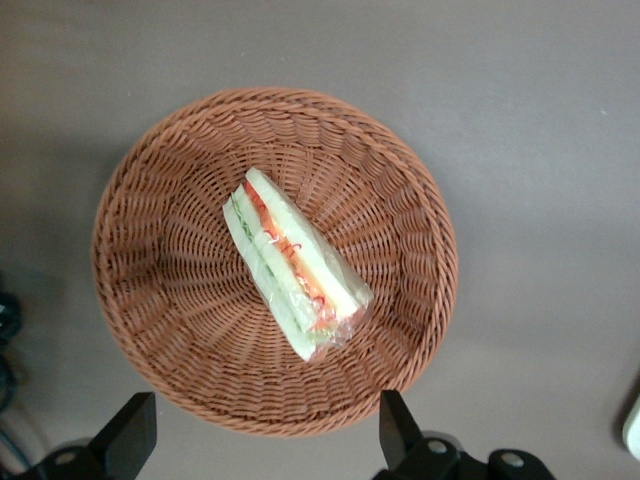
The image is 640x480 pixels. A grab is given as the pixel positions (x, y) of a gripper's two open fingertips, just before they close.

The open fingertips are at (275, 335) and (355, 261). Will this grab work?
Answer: Yes

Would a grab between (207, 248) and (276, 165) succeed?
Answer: No

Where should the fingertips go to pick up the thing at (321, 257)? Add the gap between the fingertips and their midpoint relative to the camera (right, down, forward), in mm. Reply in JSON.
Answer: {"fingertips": [[260, 327], [342, 236]], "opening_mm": 87, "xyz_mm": [-16, 26, 262]}

